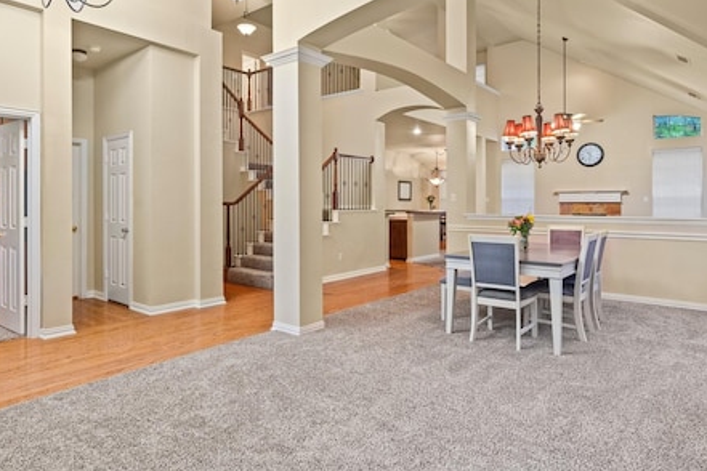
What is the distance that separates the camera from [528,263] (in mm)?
4151

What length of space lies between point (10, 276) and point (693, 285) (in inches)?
285

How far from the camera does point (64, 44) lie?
4.08 m

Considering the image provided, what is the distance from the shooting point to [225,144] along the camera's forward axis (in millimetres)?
7963

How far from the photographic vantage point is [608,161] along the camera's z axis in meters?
10.3

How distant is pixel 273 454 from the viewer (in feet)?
7.75

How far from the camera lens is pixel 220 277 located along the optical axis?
574 cm

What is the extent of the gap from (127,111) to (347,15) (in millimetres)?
2945

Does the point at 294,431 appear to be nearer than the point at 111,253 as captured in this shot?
Yes

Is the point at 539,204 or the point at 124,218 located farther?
the point at 539,204

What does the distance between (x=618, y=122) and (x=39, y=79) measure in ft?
33.6

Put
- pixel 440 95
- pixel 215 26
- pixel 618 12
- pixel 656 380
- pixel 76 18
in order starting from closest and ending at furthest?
pixel 656 380, pixel 76 18, pixel 618 12, pixel 440 95, pixel 215 26

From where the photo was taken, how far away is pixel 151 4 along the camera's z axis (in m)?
4.75

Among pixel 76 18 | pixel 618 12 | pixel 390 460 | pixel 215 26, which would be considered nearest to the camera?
pixel 390 460

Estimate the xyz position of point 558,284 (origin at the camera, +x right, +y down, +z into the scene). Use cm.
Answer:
(162, 37, 402)

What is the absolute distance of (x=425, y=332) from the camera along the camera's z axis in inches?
181

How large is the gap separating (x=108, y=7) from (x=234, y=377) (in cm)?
367

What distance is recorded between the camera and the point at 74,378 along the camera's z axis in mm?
3286

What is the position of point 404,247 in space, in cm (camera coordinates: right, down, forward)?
(103, 22, 1013)

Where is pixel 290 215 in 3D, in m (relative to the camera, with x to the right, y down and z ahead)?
(-0.59, -0.19, 4.45)

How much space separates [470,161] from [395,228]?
3217 millimetres

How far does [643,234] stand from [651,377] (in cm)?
307
